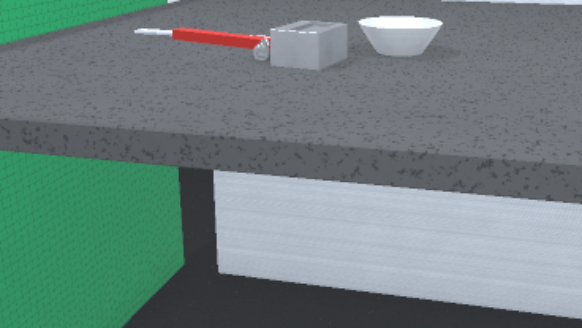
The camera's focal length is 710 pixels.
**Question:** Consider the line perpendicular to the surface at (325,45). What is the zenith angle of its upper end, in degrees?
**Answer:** 90 degrees

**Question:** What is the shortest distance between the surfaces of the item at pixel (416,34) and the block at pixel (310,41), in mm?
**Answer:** 24 millimetres

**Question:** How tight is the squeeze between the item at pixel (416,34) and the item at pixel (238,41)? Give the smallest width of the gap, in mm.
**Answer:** 107 millimetres

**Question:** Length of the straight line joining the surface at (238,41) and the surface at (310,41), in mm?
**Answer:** 161 millimetres

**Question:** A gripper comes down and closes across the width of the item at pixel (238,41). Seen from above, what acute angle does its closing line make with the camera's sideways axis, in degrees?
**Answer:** 55 degrees

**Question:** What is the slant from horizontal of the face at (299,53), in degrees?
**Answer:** 90 degrees

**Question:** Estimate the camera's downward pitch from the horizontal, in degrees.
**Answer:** 20 degrees

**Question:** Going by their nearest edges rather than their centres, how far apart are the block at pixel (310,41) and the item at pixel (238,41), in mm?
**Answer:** 50 millimetres

